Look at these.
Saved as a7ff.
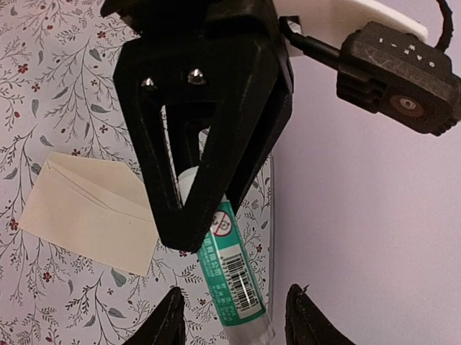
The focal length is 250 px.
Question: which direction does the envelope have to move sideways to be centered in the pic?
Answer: Right.

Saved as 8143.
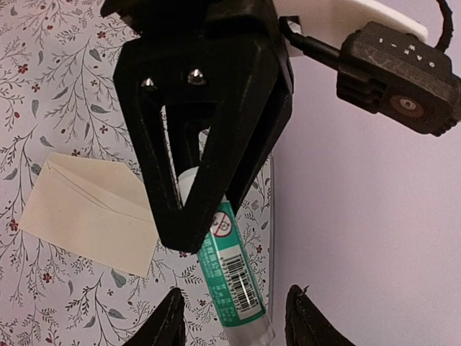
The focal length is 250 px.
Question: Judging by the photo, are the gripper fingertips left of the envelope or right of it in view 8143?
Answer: Right.

